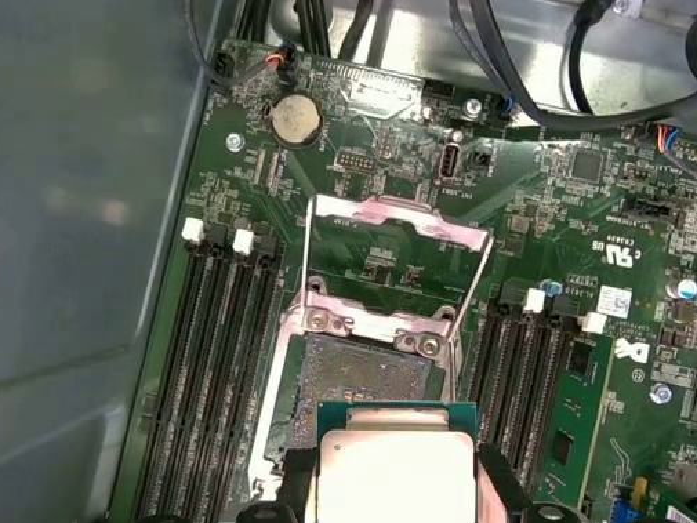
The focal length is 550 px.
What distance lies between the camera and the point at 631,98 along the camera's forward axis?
9.31 inches

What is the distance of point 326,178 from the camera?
229 mm

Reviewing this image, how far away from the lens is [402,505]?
0.472 feet

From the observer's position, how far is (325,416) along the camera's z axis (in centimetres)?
15.3

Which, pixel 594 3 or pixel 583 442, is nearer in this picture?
pixel 583 442

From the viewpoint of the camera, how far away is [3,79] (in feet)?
0.359

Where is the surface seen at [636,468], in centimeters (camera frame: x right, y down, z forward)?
(11.8, 8.5, 22.0)

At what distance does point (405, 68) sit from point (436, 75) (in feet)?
0.048

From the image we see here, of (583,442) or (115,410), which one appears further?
(115,410)

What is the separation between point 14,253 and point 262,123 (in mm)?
121

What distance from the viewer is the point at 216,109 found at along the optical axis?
0.761 feet

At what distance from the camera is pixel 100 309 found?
18.8cm

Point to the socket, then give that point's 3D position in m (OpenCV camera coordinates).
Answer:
(360, 382), at (0.005, 0.049, 0.224)

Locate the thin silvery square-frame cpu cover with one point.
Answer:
(402, 217)

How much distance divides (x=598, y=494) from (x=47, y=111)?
0.771 feet

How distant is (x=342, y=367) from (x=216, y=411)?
5.5cm

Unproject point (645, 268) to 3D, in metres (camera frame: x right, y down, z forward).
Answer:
(0.123, 0.003, 0.222)

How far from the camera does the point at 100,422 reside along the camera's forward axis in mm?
215

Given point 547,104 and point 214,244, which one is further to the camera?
point 547,104
